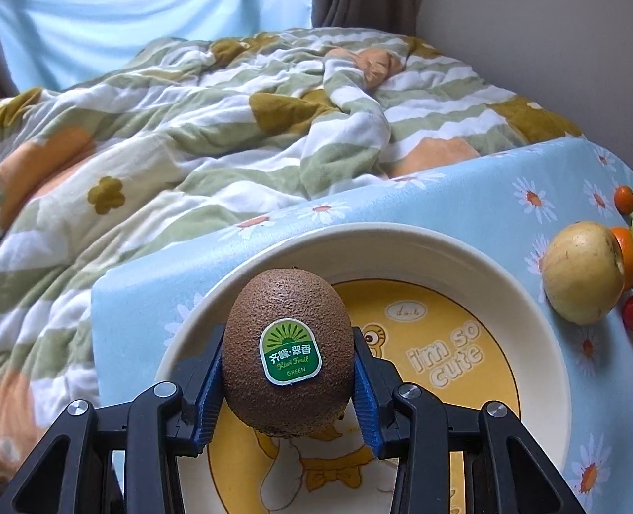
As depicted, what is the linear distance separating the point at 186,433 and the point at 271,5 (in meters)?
1.451

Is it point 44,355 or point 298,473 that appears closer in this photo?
point 298,473

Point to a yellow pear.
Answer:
(582,280)

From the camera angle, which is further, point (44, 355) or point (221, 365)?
point (44, 355)

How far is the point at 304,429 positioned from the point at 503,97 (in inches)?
34.18

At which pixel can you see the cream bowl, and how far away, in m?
(533, 329), 0.128 m

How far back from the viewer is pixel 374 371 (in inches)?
3.49

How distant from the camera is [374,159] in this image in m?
0.430

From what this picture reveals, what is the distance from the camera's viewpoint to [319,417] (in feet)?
0.284

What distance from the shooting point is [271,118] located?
50.7 centimetres

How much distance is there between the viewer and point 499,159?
0.257 meters

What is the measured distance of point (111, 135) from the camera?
0.500 metres

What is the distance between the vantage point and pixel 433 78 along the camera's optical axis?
2.317 feet

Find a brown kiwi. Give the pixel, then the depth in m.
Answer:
(288, 356), 0.086 m

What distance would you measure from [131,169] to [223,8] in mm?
991

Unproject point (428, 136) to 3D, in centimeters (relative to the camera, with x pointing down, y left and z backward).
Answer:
(-23.1, -22.2, -52.9)

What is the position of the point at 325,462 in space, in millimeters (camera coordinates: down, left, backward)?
(92, -6, -115)

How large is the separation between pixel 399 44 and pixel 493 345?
1.008 m

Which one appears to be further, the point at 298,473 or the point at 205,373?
the point at 298,473

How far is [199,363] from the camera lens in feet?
0.285
